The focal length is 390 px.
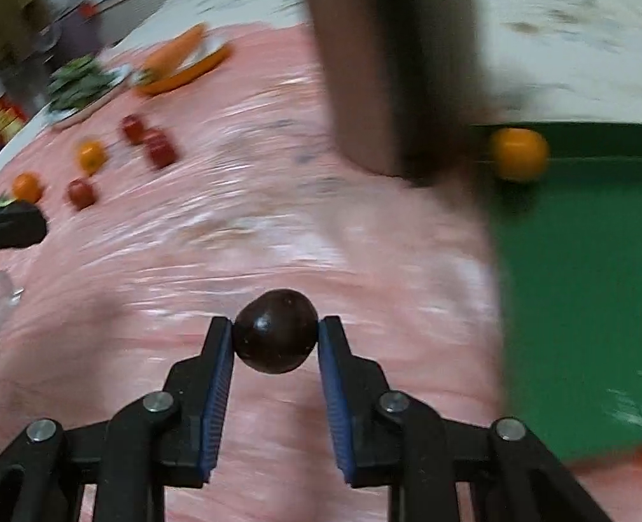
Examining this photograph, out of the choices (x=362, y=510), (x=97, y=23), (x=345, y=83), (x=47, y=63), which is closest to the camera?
(x=362, y=510)

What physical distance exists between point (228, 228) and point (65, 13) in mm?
2299

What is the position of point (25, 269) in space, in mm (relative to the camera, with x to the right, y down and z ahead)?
(-288, 15, 305)

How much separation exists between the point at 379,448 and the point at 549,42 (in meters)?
0.473

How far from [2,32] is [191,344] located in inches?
79.14

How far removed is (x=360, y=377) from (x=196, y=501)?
4.59 inches

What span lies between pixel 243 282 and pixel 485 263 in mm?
142

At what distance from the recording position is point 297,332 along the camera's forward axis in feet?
0.374

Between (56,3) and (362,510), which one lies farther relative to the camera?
(56,3)

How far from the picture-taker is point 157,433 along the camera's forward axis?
0.230ft

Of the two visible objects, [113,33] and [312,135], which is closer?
[312,135]

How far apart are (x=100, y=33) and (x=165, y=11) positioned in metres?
1.402

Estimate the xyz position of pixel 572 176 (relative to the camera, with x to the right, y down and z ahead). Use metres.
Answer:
(0.182, -0.055, 0.234)

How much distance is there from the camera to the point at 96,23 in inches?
69.54

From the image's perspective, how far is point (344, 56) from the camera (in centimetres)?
23.9

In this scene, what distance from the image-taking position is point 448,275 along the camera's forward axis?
0.204m

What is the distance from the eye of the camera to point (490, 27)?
0.398 meters

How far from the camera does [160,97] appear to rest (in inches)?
18.86

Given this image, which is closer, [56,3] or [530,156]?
[530,156]

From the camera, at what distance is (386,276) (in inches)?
8.46

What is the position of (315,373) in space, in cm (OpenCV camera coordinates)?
(-0.2, 5.3, 17.9)

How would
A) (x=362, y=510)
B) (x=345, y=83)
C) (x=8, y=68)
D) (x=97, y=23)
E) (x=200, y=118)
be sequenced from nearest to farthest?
(x=362, y=510), (x=345, y=83), (x=200, y=118), (x=8, y=68), (x=97, y=23)

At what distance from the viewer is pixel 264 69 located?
0.434 metres
